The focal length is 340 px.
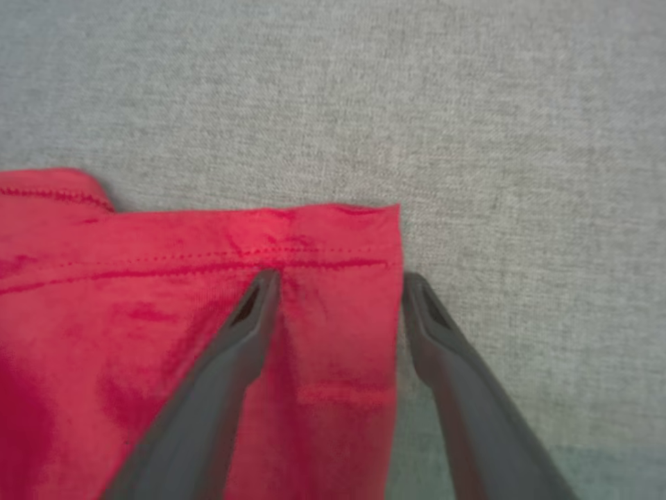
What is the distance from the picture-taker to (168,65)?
13.1 cm

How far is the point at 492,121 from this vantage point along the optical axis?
0.117 m

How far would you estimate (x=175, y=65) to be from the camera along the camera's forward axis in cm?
13.1

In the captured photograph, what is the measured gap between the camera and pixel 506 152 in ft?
0.379

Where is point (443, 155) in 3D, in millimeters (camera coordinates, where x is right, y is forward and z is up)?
(38, 117, 32)

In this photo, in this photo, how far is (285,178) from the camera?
12.2 centimetres

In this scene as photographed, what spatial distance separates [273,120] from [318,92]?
1.9cm

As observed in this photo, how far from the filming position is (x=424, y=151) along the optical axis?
0.387 ft

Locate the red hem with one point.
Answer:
(313, 235)

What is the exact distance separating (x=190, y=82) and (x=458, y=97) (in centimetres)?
10.0

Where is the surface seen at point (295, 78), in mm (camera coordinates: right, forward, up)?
(-14, 127, 64)

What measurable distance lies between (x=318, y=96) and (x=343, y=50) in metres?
0.020

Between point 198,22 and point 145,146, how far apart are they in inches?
2.13

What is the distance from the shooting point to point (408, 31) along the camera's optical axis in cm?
12.3

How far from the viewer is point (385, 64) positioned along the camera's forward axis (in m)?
0.123
